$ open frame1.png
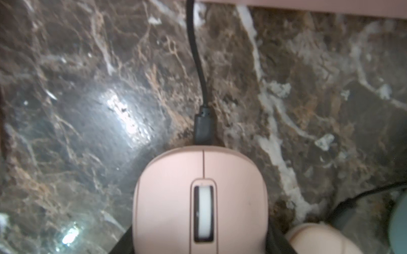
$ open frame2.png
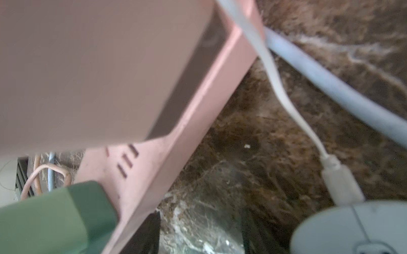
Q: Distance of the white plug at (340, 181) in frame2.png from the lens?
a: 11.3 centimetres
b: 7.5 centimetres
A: b: 7.5 centimetres
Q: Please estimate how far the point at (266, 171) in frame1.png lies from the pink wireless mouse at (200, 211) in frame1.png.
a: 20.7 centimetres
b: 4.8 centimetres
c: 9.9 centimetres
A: b: 4.8 centimetres
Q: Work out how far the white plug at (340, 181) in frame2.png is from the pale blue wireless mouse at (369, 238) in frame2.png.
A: 2.2 centimetres
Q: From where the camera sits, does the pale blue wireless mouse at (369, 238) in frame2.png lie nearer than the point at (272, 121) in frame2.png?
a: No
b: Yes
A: b: Yes
